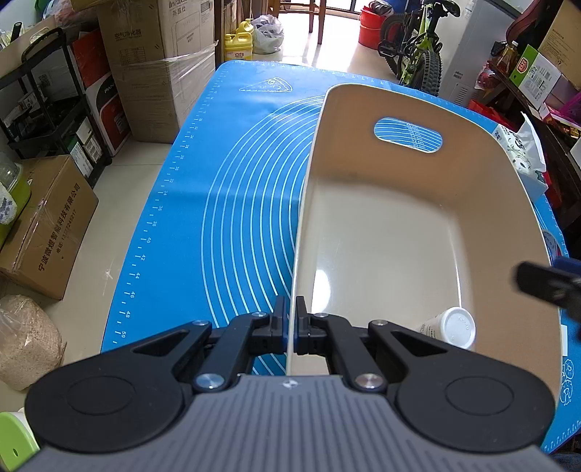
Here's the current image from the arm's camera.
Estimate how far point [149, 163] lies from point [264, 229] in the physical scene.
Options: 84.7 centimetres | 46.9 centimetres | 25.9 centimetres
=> 84.7 centimetres
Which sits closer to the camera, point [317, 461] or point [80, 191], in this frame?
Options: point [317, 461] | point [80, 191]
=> point [317, 461]
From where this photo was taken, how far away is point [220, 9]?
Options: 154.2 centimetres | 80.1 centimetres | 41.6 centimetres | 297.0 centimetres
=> 80.1 centimetres
